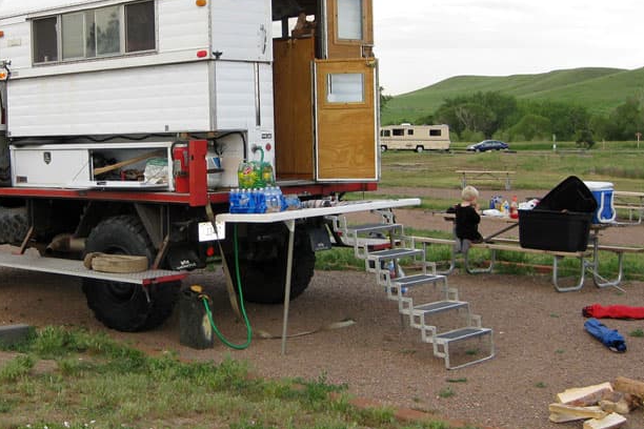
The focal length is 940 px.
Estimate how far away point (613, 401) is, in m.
6.324
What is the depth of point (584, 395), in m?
6.371
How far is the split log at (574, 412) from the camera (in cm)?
613.3
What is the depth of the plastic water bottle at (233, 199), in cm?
849.2
